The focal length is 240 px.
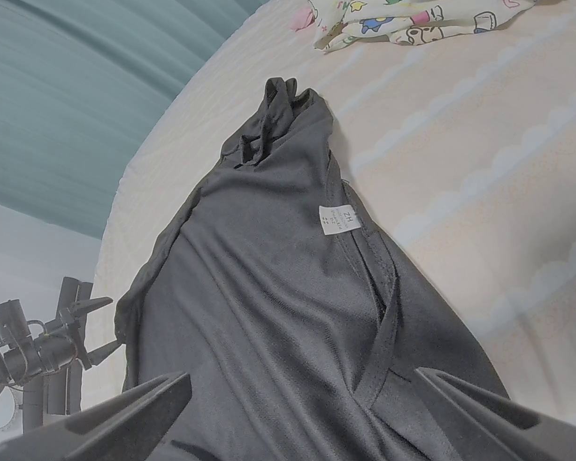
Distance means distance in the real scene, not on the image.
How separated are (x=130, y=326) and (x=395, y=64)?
0.555 metres

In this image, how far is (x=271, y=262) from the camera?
0.220m

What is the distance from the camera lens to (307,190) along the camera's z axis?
21.7 centimetres

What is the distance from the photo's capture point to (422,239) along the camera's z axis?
0.489 ft

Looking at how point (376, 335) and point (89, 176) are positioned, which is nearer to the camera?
point (376, 335)

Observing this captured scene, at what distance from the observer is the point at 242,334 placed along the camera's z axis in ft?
0.691

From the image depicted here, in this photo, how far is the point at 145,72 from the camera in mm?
1211

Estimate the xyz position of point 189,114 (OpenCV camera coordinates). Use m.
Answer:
(-0.303, -0.360, 0.693)

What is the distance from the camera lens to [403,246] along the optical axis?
15.6 cm

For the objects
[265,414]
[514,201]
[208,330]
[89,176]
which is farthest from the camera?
[89,176]

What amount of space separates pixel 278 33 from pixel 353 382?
0.691m

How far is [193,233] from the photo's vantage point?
13.74 inches

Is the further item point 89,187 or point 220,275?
point 89,187

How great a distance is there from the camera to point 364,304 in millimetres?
150

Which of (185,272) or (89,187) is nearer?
(185,272)

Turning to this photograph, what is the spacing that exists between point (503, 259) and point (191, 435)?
32.2 cm

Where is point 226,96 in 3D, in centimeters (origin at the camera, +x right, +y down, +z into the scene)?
(-14.1, -30.9, 52.1)

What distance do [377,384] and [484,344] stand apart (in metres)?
0.065

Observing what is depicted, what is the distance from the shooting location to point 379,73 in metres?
0.230

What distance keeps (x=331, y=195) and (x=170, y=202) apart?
1.336ft

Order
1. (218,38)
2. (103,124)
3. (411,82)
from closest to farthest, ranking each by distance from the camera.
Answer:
(411,82) → (218,38) → (103,124)

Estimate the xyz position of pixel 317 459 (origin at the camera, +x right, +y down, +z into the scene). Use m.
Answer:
(0.019, 0.148, 0.117)

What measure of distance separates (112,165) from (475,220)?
218.5 centimetres
